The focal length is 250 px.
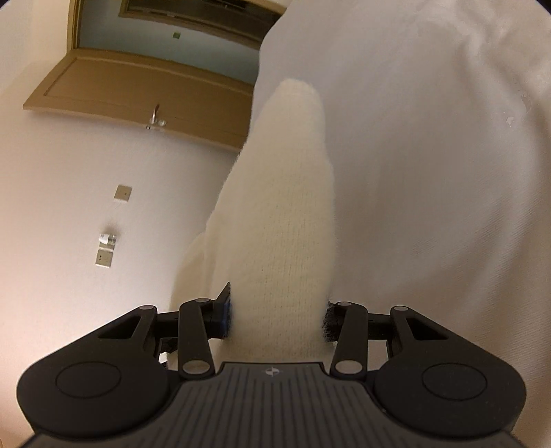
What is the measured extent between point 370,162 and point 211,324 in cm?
20.8

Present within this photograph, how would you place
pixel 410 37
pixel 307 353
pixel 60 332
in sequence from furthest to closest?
pixel 60 332
pixel 410 37
pixel 307 353

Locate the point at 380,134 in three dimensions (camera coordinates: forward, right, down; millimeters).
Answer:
(219, 105, -96)

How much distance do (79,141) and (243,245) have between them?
5.247 ft

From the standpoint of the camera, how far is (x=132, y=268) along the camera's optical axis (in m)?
1.11

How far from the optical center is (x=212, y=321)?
94 mm

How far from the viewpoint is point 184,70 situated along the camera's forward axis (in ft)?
5.04

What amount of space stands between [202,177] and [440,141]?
4.596 ft

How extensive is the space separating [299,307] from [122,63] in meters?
2.10

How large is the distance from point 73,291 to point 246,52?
270.7cm

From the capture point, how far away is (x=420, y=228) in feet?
0.57

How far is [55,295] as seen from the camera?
0.88 meters

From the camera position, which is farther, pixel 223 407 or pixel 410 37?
pixel 410 37

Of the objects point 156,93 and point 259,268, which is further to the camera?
point 156,93

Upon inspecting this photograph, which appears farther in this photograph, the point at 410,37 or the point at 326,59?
the point at 326,59

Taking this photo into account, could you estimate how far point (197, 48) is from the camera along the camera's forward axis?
217.0cm

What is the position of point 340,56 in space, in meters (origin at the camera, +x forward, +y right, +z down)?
(0.278, 0.093, -0.240)

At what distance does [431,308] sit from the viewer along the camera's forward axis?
6.04 inches

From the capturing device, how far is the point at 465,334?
0.12 m

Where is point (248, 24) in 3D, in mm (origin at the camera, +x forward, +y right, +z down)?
(2197, -258, -2380)

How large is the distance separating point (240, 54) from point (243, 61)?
0.323ft

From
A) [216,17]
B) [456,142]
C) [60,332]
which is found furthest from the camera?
[216,17]

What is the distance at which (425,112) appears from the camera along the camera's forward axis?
6.77 inches
